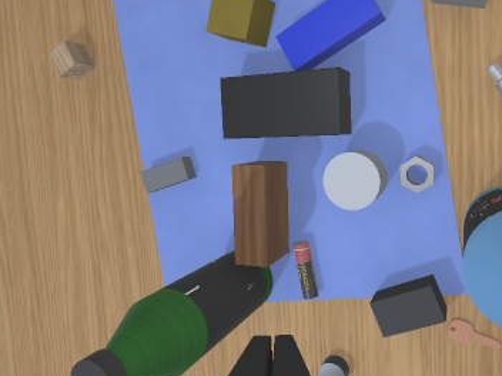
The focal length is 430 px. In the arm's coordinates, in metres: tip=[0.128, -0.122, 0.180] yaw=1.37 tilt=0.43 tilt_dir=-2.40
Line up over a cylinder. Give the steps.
Cylinder: pixel (354, 180)
Spot straight below the gripper: (402, 203)
Offset right in the image ≈ -0.032 m
Offset up in the image ≈ 0.022 m
Image right, in the arm's axes = (cos(yaw), sin(yaw)) = (cos(1.37), sin(1.37)) = (0.199, 0.980)
Image up, in the arm's axes = (-sin(yaw), cos(yaw)) = (-0.980, 0.199)
Move = offset right · image right + offset up · image up = -0.032 · (0.199, 0.980) + 0.022 · (-0.980, 0.199) = (-0.028, -0.027) m
Target = tip + move = (0.128, -0.122) + (-0.028, -0.027) = (0.100, -0.149) m
Length of the move = √((-0.028)² + (-0.027)²) = 0.039 m
Lined up before moving (within 0.02 m)? 0.039 ≥ 0.02, so no
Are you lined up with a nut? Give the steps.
Nut: pixel (412, 184)
Spot straight below the gripper: (402, 203)
Offset right in the image ≈ 0.011 m
Offset up in the image ≈ 0.017 m
Image right, in the arm's axes = (cos(yaw), sin(yaw)) = (cos(1.37), sin(1.37)) = (0.199, 0.980)
Image up, in the arm's axes = (-sin(yaw), cos(yaw)) = (-0.980, 0.199)
Move = offset right · image right + offset up · image up = 0.011 · (0.199, 0.980) + 0.017 · (-0.980, 0.199) = (-0.014, 0.014) m
Target = tip + move = (0.128, -0.122) + (-0.014, 0.014) = (0.114, -0.108) m
Length of the move = √((-0.014)² + 0.014²) = 0.01980 m
Lined up (within 0.02 m)? 0.01980 < 0.02, so yes
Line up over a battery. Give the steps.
Battery: pixel (305, 269)
Spot straight below the gripper: (402, 203)
Offset right in the image ≈ -0.082 m
Offset up in the image ≈ -0.062 m
Image right, in the arm's axes = (cos(yaw), sin(yaw)) = (cos(1.37), sin(1.37)) = (0.199, 0.980)
Image up, in the arm's axes = (-sin(yaw), cos(yaw)) = (-0.980, 0.199)
Move = offset right · image right + offset up · image up = -0.082 · (0.199, 0.980) + (-0.062) · (-0.980, 0.199) = (0.044, -0.093) m
Target = tip + move = (0.128, -0.122) + (0.044, -0.093) = (0.172, -0.215) m
Length of the move = √(0.044² + (-0.093)²) = 0.103 m
Lined up before moving (within 0.02 m)? 0.103 ≥ 0.02, so no
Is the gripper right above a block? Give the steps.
Block: pixel (408, 306)
Spot straight below the gripper: (402, 203)
Offset right in the image ≈ 0.010 m
Offset up in the image ≈ -0.078 m
Image right, in the arm's axes = (cos(yaw), sin(yaw)) = (cos(1.37), sin(1.37)) = (0.199, 0.980)
Image up, in the arm's axes = (-sin(yaw), cos(yaw)) = (-0.980, 0.199)
Move = offset right · image right + offset up · image up = 0.010 · (0.199, 0.980) + (-0.078) · (-0.980, 0.199) = (0.078, -0.006) m
Target = tip + move = (0.128, -0.122) + (0.078, -0.006) = (0.206, -0.128) m
Length of the move = √(0.078² + (-0.006)²) = 0.078 m
Lined up (within 0.02 m)? 0.078 ≥ 0.02, so no
